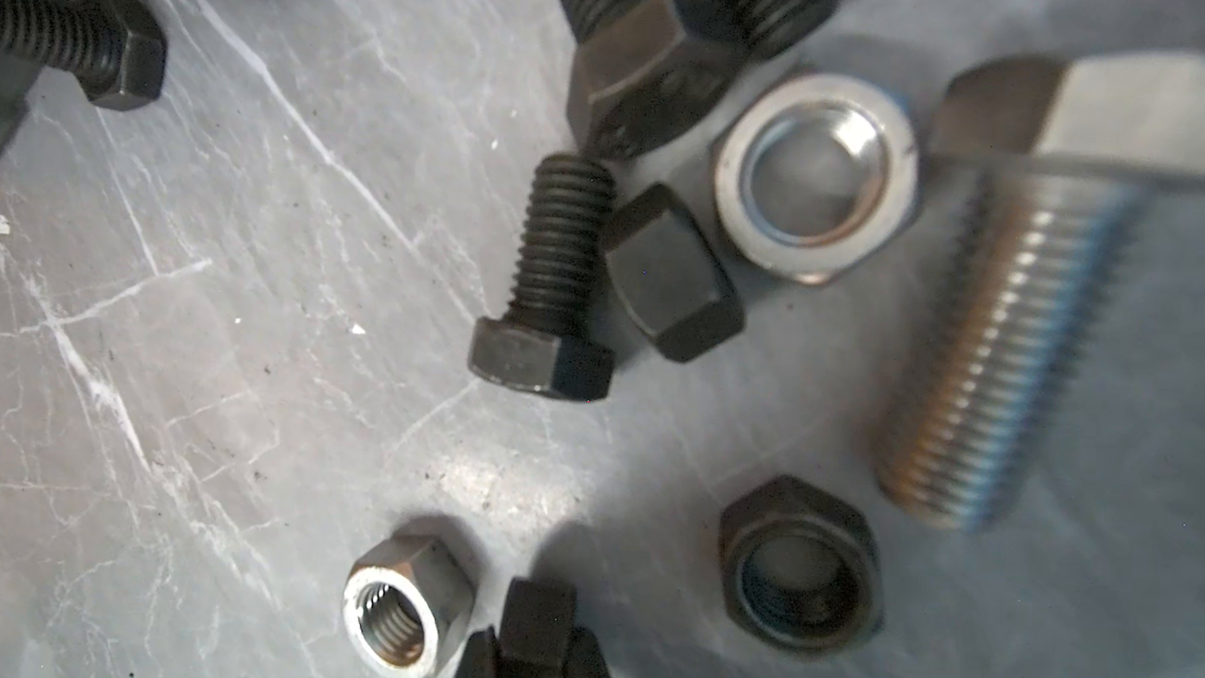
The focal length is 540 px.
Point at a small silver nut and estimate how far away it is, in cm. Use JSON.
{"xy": [408, 596], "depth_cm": 10.3}
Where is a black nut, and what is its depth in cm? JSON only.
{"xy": [673, 288], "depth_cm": 6.8}
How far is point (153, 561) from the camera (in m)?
0.16
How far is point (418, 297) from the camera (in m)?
0.11
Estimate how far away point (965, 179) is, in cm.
7.1
